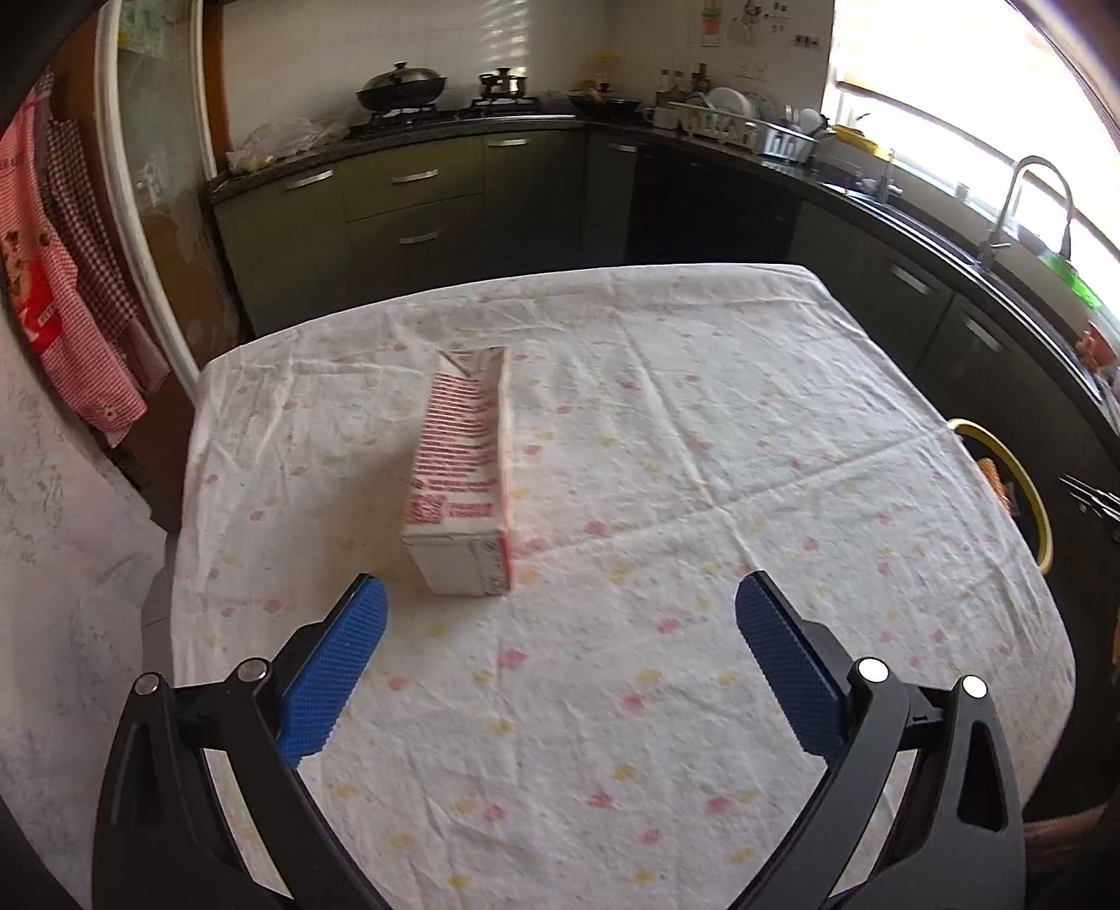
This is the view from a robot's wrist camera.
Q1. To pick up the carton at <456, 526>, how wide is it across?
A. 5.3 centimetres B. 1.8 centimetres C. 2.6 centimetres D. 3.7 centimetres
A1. D

